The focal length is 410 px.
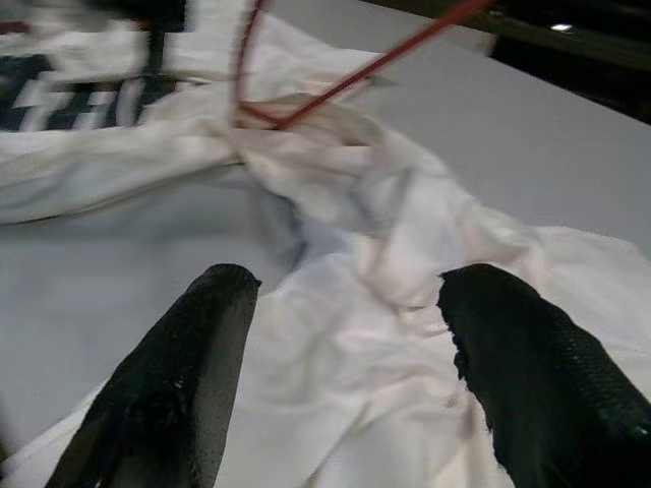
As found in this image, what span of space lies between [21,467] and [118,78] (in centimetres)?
32.5

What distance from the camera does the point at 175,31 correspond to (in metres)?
0.244

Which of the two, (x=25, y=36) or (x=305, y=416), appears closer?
(x=305, y=416)

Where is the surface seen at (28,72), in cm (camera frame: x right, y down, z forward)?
(-25.9, -14.6, 35.7)

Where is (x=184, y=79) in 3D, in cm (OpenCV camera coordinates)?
(-13.3, -15.0, 38.4)

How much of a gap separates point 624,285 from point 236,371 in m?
0.299

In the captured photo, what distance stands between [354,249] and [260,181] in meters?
0.095

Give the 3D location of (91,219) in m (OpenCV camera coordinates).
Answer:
(-0.151, -0.013, 0.263)

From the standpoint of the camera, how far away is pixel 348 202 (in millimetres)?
283

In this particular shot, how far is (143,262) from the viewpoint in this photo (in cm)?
24.5

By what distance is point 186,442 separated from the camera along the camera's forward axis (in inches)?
2.39

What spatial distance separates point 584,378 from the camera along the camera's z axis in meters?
0.061

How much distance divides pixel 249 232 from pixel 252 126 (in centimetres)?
9.8

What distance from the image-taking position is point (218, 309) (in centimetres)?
7.8

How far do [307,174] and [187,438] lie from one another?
0.254 meters

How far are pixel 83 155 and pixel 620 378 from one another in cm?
31.4

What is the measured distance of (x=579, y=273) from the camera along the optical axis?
276 millimetres

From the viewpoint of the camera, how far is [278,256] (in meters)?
0.263

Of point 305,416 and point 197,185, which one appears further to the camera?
point 197,185

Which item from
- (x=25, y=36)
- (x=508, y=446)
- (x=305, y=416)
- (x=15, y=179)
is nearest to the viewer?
(x=508, y=446)

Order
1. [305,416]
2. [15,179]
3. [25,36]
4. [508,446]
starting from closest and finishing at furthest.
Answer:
[508,446], [305,416], [15,179], [25,36]

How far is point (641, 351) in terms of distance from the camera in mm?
235

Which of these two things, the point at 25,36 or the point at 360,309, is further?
the point at 25,36
